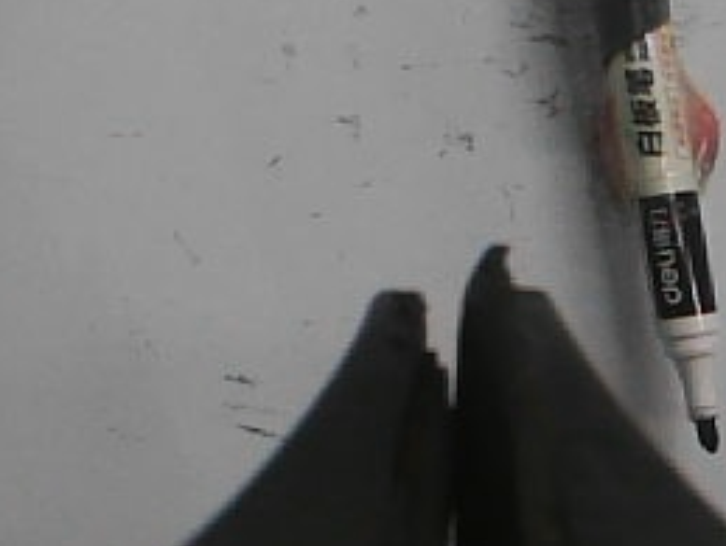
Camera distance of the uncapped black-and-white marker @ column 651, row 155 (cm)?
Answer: I'd estimate 31.3 centimetres.
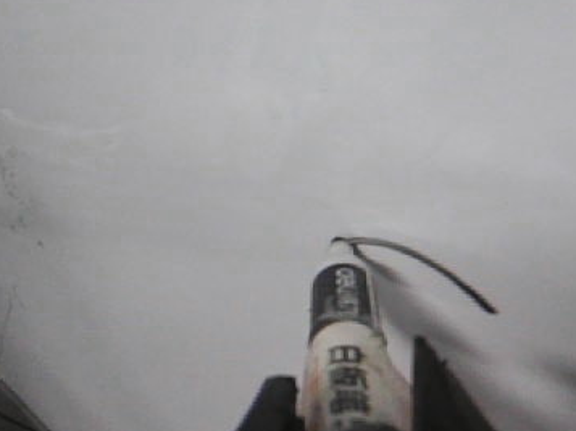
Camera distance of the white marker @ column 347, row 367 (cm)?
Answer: I'd estimate 11.3 centimetres.
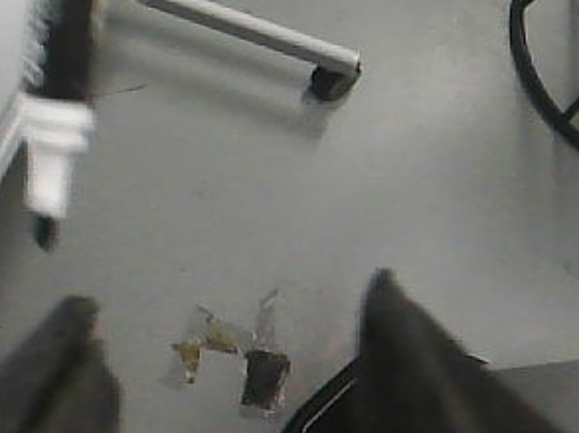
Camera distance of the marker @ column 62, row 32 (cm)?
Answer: I'd estimate 19.4 centimetres.
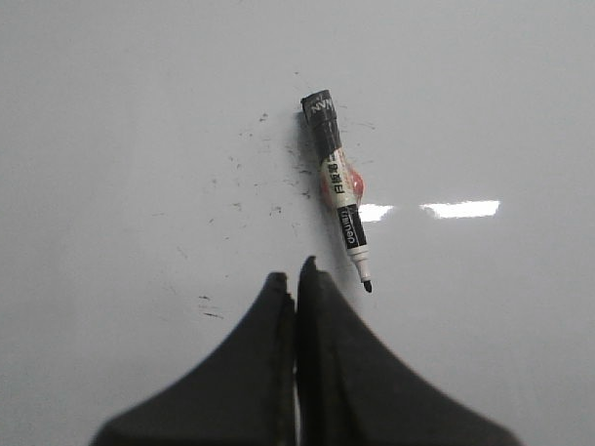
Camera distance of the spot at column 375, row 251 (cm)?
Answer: I'd estimate 34.5 centimetres.
